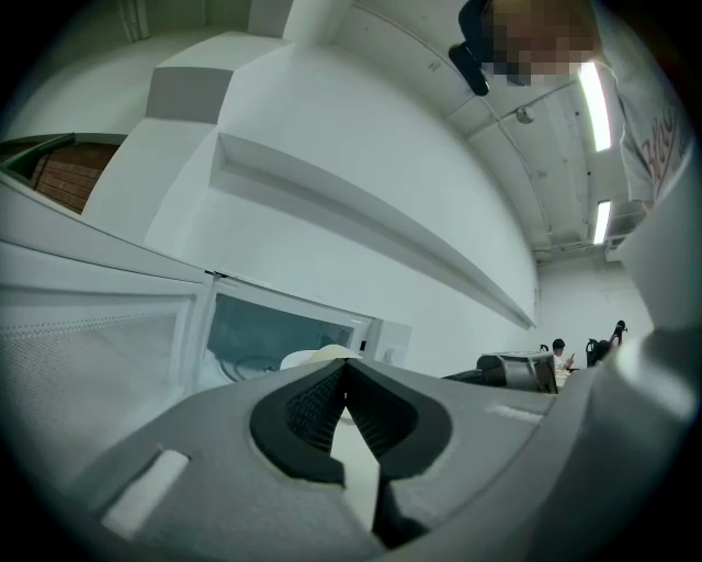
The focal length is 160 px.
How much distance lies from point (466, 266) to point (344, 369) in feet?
4.069

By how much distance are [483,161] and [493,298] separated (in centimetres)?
166.4

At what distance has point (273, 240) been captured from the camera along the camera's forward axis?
0.608 metres

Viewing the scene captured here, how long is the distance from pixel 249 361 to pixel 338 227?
0.616 m

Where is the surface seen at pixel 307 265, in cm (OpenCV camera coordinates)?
(-16.4, -5.6, 65.9)

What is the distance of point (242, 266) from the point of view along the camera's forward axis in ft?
1.811

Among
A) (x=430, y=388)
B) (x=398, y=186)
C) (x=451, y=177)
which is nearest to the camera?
(x=430, y=388)

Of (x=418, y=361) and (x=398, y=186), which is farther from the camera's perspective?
(x=418, y=361)

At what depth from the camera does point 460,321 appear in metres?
1.110

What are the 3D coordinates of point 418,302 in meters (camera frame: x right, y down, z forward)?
(0.410, 0.137, 0.914)

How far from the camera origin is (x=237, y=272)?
54.1 centimetres

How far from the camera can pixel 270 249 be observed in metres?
0.600

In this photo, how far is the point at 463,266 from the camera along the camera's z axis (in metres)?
1.021

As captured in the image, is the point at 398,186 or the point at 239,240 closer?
the point at 239,240

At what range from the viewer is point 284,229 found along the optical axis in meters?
0.629

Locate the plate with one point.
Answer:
(319, 356)

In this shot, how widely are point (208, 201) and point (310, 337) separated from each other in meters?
0.662

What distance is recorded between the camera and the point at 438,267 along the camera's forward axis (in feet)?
3.337
